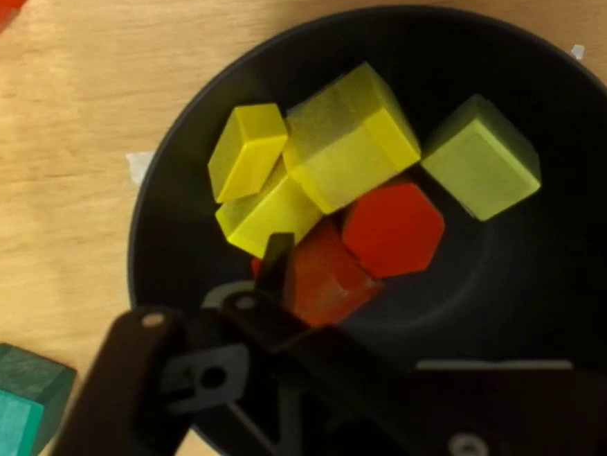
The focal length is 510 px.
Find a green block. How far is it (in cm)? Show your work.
Pixel: (483, 162)
Edges: (451, 193), (517, 130)
Size in pixels = √((517 - 451)² + (193 - 130)²) = 91 px
Real size ≈ 3.3 cm
Distance from the camera = focal length × real size / size in pixels = 510 × 3.3 / 91 = 18.5 cm
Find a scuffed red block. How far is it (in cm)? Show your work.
Pixel: (394, 226)
Edges: (361, 261), (429, 200)
Size in pixels = √((429 - 361)² + (261 - 200)²) = 91 px
Real size ≈ 3.3 cm
Distance from the camera = focal length × real size / size in pixels = 510 × 3.3 / 91 = 18.5 cm
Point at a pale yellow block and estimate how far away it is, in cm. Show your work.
Pixel: (252, 139)
Edges: (224, 201), (269, 104)
Size in pixels = √((269 - 224)² + (201 - 104)²) = 107 px
Real size ≈ 3.6 cm
Distance from the camera = focal length × real size / size in pixels = 510 × 3.6 / 107 = 17.2 cm
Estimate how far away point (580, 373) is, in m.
0.10
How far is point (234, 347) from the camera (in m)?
0.11
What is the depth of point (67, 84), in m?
0.21
